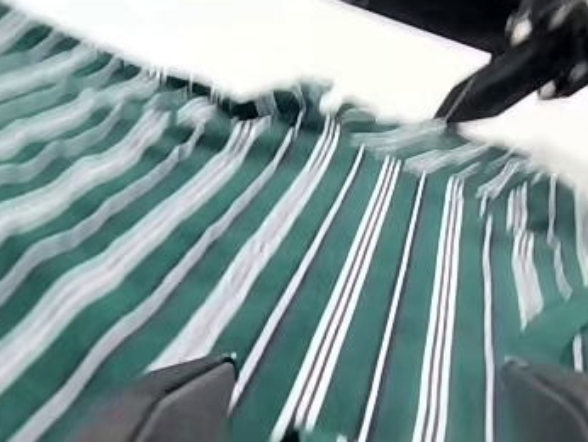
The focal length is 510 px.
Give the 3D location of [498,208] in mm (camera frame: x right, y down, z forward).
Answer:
(119, -8, 295)

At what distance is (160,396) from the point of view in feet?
0.247

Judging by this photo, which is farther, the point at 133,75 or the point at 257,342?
the point at 133,75

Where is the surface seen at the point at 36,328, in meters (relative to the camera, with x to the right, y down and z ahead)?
(-0.078, 0.034, 0.163)

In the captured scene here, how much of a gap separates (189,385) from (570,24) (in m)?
0.345

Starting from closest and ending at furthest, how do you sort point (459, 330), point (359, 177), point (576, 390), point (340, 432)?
point (576, 390) → point (340, 432) → point (459, 330) → point (359, 177)

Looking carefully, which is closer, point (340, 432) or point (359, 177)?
point (340, 432)

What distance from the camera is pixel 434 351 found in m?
0.181

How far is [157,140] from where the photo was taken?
0.290 metres

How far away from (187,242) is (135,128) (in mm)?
106

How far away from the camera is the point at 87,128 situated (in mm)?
286

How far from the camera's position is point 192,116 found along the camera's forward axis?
0.319m

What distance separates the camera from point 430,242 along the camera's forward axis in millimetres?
250

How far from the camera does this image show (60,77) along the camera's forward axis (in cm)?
33.2

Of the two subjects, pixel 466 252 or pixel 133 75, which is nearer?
pixel 466 252

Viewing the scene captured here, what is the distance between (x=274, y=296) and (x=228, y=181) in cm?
9.2

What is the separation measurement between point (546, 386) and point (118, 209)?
191mm

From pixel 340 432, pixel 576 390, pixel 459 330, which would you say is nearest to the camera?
pixel 576 390

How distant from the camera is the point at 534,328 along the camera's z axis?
0.201 m

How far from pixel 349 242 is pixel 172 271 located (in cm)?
8.0

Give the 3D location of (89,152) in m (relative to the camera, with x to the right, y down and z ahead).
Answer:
(-0.095, -0.030, 0.266)

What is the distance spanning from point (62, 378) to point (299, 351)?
0.071 meters

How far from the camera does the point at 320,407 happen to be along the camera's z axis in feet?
0.489
